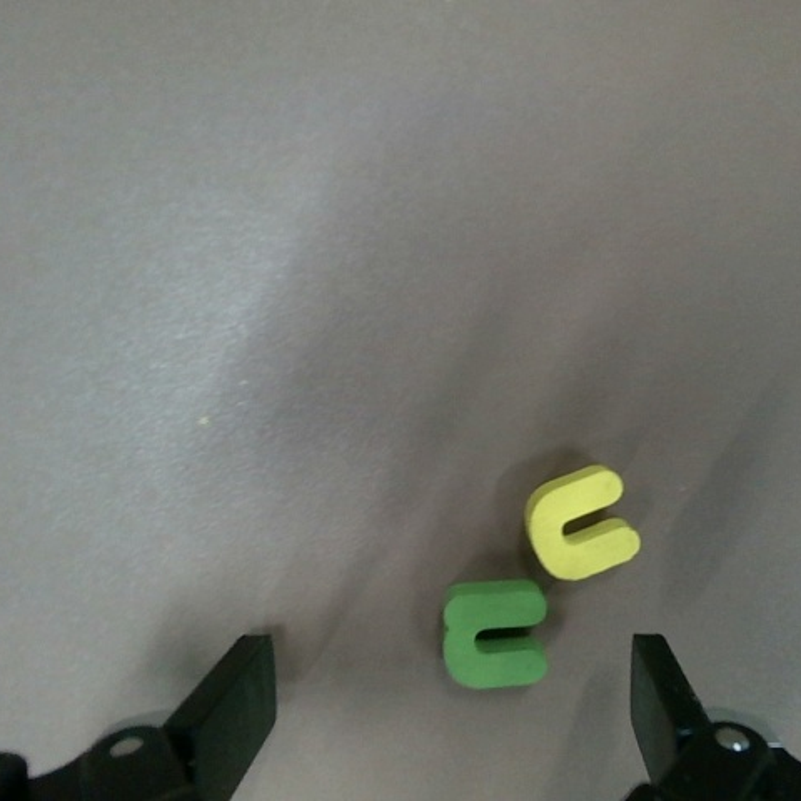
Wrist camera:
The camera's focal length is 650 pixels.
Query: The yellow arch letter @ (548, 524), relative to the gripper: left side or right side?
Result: Right.
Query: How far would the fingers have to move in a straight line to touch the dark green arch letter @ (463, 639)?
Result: Around 1.8 centimeters.
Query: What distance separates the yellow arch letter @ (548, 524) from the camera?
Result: Around 15.0 centimeters.
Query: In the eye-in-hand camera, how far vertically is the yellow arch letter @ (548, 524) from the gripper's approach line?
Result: Up by 3.6 centimeters.
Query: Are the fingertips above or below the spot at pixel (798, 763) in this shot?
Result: Above.
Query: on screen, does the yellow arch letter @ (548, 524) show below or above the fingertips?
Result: Above.
